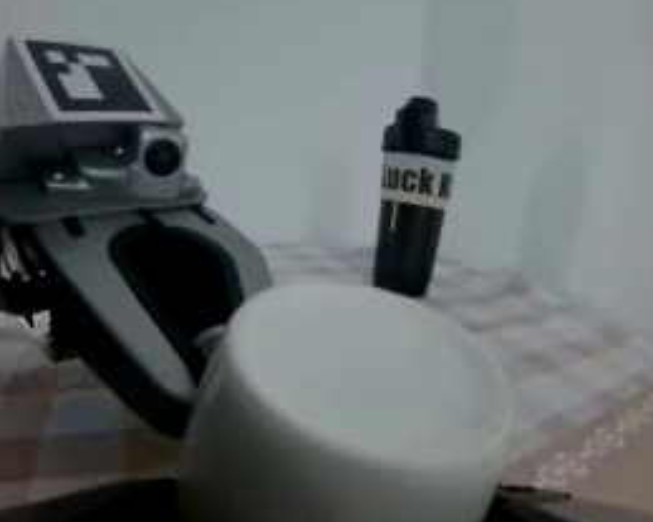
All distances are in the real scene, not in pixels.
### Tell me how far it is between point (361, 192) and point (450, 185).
I'd say 29.5 centimeters.

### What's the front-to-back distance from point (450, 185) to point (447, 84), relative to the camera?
by 22.9 centimeters

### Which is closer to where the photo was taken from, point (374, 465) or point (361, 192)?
Closer: point (374, 465)

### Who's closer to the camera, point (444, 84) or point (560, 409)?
The closer one is point (560, 409).

